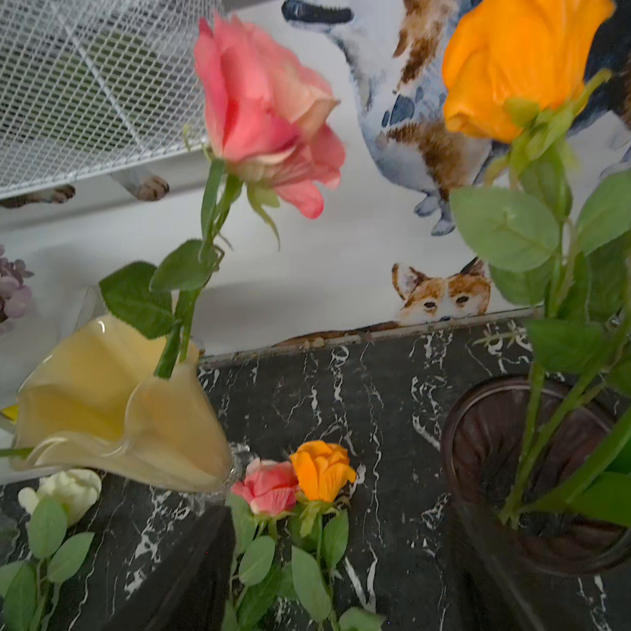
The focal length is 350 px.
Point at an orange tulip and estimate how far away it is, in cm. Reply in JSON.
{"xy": [519, 44], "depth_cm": 14.8}
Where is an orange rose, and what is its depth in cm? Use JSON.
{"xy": [319, 461], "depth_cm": 37.9}
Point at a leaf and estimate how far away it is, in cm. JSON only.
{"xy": [137, 305], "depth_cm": 18.5}
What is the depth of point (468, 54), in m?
0.164
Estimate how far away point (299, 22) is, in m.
0.307
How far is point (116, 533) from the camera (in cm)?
42.6
